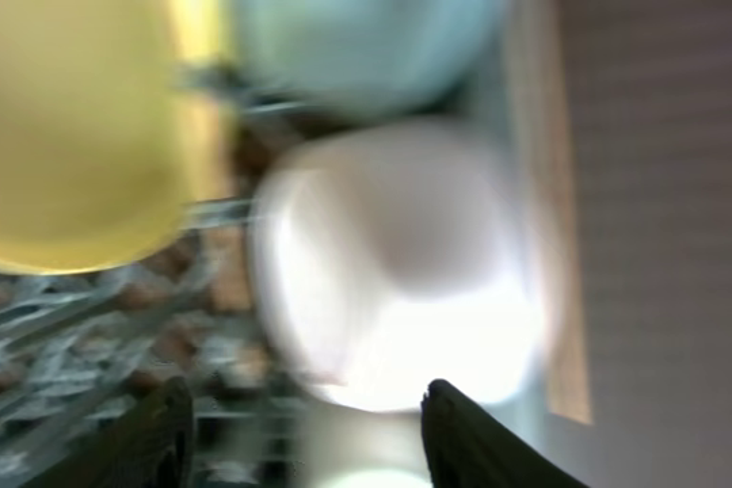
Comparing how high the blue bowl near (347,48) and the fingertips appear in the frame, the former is higher.
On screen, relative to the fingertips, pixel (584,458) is lower.
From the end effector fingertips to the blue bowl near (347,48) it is 19 cm.
